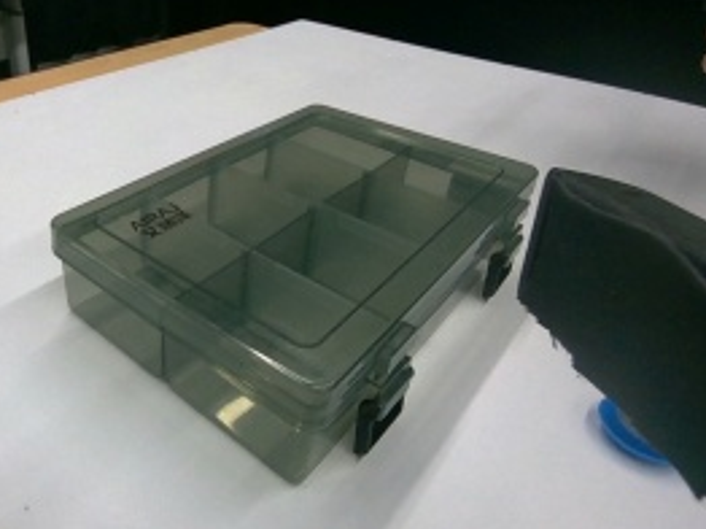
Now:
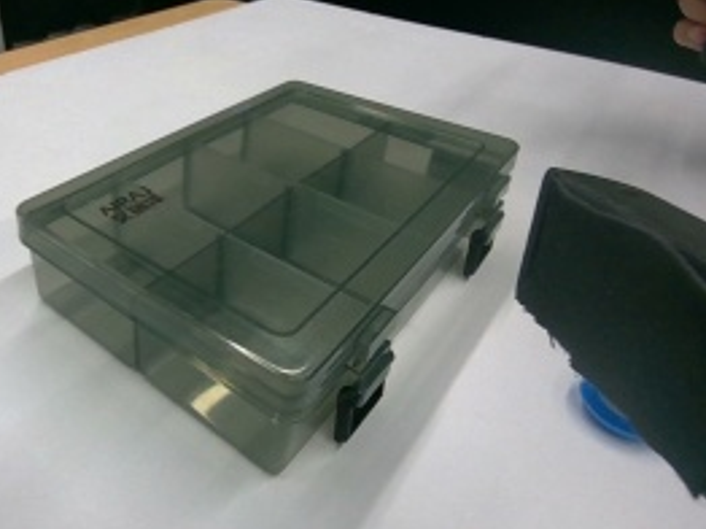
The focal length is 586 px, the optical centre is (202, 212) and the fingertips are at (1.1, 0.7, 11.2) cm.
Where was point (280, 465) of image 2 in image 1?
[302, 474]
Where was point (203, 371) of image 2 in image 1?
[228, 380]
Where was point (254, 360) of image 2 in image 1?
[279, 370]
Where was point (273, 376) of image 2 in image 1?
[297, 386]
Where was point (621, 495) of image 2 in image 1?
[640, 516]
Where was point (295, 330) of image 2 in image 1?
[317, 343]
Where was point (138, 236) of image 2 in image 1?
[167, 250]
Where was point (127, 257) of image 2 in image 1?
[156, 270]
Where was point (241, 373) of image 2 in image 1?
[265, 382]
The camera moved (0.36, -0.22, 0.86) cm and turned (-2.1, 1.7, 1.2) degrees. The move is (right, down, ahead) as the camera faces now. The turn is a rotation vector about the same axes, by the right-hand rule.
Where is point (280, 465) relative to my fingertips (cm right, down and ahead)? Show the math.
In image 1: (302, 474)
Lens distortion: small
Corrected for the turn = (302, 474) rotated by (2.1, -1.7, -1.2) degrees = (288, 446)
Disparity in y = 446 - 465 = -19 px
Pixels from centre = 446 - 212 = 234 px
Depth = (focal length * move down - pixels from centre * move ahead) / disparity = (586 * (-0.22) - 234 * 0.86) / (-19) = (-128.92 - 201.24) / (-19) = -330.16 / (-19) = 17.4 cm
Right of the camera = (x - centre x) * depth / focal length = (280 - 202) * 17.4 / 586 = 2.3 cm
Down from the camera = (y - centre y) * depth / focal length = (465 - 212) * 17.4 / 586 = 7.5 cm
Offset = (right, down, depth) - fingertips = (2.3, 7.5, 17.4) - (1.1, 0.7, 11.2) = (1.2, 6.8, 6.2) cm
Would the fingertips close on that exact spot? no
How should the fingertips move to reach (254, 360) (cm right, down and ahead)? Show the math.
In image 1: (279, 370)
Lens distortion: small
Corrected for the turn = (279, 370) rotated by (2.1, -1.7, -1.2) degrees = (264, 345)
Disparity in y = 345 - 360 = -15 px
Pixels from centre = 345 - 212 = 133 px
Depth = (focal length * move down - pixels from centre * move ahead) / disparity = (586 * (-0.22) - 133 * 0.86) / (-15) = (-128.92 - 114.38) / (-15) = -243.3 / (-15) = 16.2 cm
Right of the camera = (x - centre x) * depth / focal length = (254 - 202) * 16.2 / 586 = 1.4 cm
Down from the camera = (y - centre y) * depth / focal length = (360 - 212) * 16.2 / 586 = 4.1 cm
Offset = (right, down, depth) - fingertips = (1.4, 4.1, 16.2) - (1.1, 0.7, 11.2) = (0.3, 3.4, 5.0) cm
Would the fingertips close on that exact spot? no
